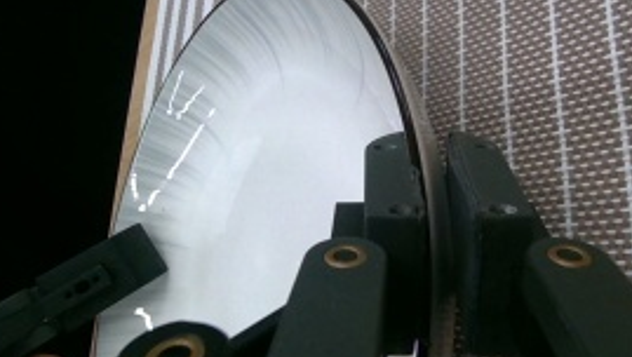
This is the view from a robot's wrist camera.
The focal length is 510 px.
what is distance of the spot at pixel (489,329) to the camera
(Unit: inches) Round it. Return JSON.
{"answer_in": 3}
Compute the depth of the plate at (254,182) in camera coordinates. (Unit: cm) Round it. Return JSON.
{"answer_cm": 19}
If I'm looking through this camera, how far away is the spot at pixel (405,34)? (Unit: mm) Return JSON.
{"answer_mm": 145}
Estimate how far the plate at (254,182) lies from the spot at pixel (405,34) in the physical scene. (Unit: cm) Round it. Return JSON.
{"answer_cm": 8}
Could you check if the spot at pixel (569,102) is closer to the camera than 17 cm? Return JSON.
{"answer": true}
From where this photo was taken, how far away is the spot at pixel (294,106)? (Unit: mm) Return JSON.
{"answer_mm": 171}
